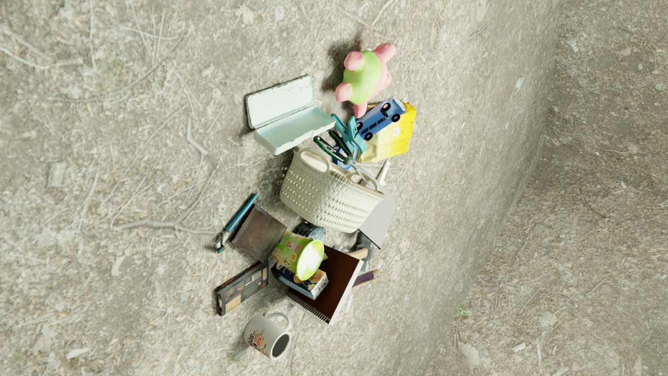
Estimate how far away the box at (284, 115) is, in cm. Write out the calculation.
Endpoints: (248, 126), (313, 94)
Real size ≈ 14.9 cm
Apparent size = sqrt((313 - 248)^2 + (126 - 94)^2) = 72 px
Focal length ≈ 480 px
Distance from the camera = focal length * real size / apparent size = 480 * 14.9 / 72 = 99.3 cm
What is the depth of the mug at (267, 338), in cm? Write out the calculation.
Endpoints: (243, 336), (291, 336)
Real size ≈ 11.6 cm
Apparent size = 291 - 243 = 48 px
Distance from the camera = focal length * real size / apparent size = 480 * 11.6 / 48 = 116.0 cm
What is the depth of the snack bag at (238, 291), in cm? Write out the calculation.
Endpoints: (216, 304), (268, 268)
Real size ≈ 14.2 cm
Apparent size = sqrt((268 - 216)^2 + (304 - 268)^2) = 63 px
Distance from the camera = focal length * real size / apparent size = 480 * 14.2 / 63 = 108.2 cm
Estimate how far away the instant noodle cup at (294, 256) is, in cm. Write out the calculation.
Endpoints: (279, 240), (319, 266)
Real size ≈ 11.0 cm
Apparent size = sqrt((319 - 279)^2 + (266 - 240)^2) = 48 px
Distance from the camera = focal length * real size / apparent size = 480 * 11.0 / 48 = 110.0 cm
